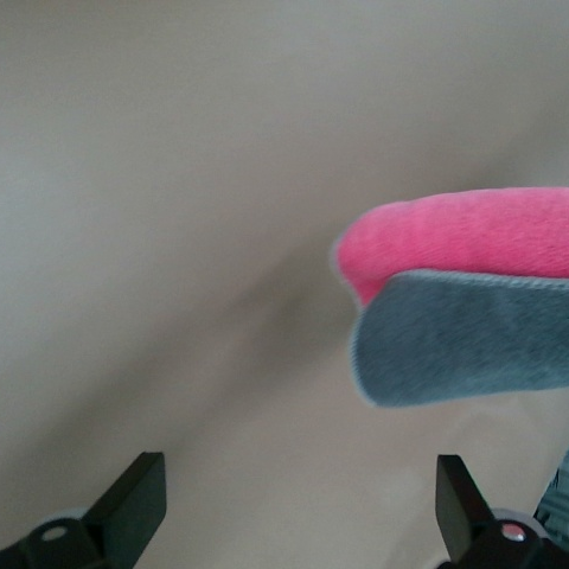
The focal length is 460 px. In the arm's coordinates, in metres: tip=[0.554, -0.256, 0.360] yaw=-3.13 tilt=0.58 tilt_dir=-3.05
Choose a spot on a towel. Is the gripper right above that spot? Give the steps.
Towel: pixel (531, 296)
Where the gripper would land: (125, 340)
Gap right in the image ≈ 0.181 m
Gap up in the image ≈ 0.051 m
Image right, in the arm's axes = (cos(yaw), sin(yaw)) = (cos(-3.13), sin(-3.13)) = (-1.000, -0.012)
Image up, in the arm's axes = (-sin(yaw), cos(yaw)) = (0.012, -1.000)
Move = gap right × image right + gap up × image up = 0.181 × (-1.000, -0.012) + 0.051 × (0.012, -1.000) = (-0.180, -0.053) m
Goal = tip + move = (0.554, -0.256) + (-0.180, -0.053) = (0.374, -0.309) m
Distance to move = √((-0.180)² + (-0.053)²) = 0.188 m
Lined up (within 0.02 m)? 0.188 ≥ 0.02, so no
